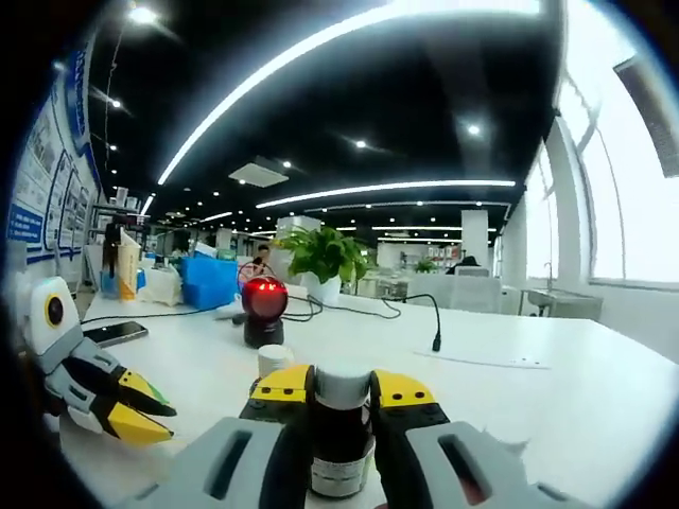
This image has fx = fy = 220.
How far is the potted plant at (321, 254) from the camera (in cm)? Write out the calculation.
Physical size ≈ 29.2 cm
Edges: (295, 228), (347, 281)
Size in pixels = √((347 − 295)² + (281 − 228)²) = 74 px
Depth = focal length × physical size / size in pixels = 220 × 29.2 / 74 = 86.8 cm
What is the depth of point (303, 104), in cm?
228.0
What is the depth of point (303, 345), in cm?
43.2
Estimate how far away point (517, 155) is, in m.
2.534
